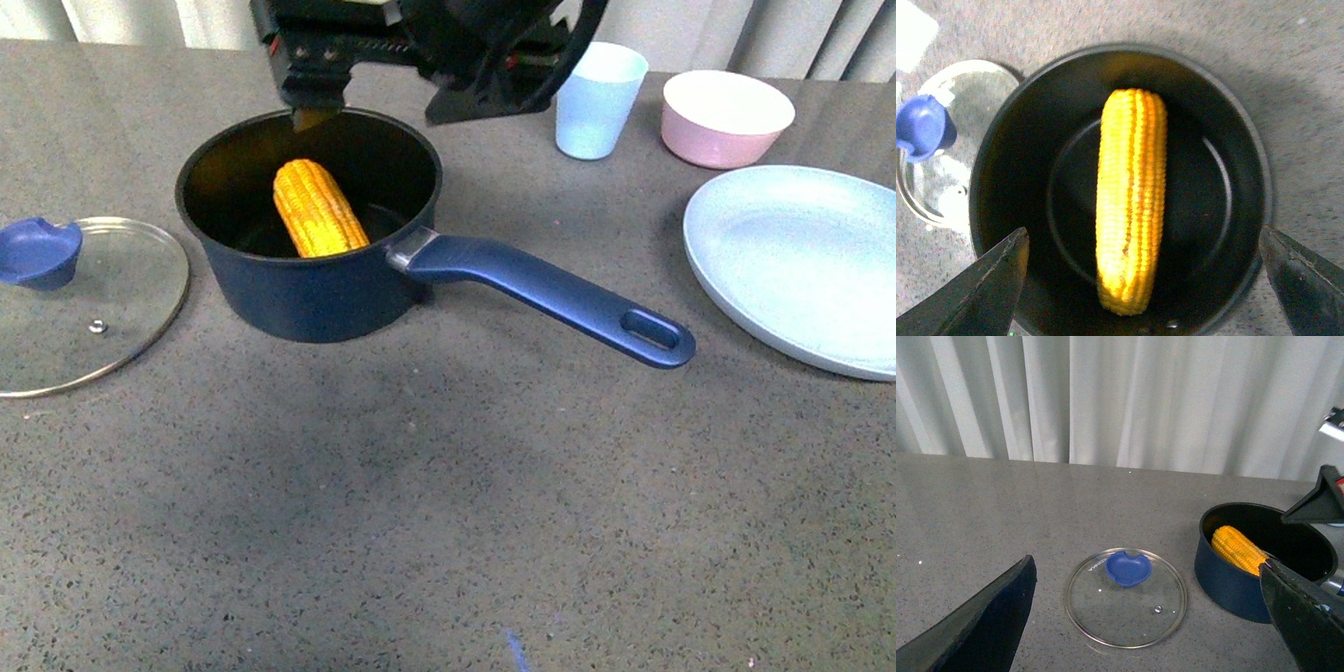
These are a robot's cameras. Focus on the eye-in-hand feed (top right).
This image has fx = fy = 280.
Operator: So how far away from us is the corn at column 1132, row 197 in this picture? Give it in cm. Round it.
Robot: 18
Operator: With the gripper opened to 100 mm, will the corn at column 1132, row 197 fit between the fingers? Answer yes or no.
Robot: Yes.
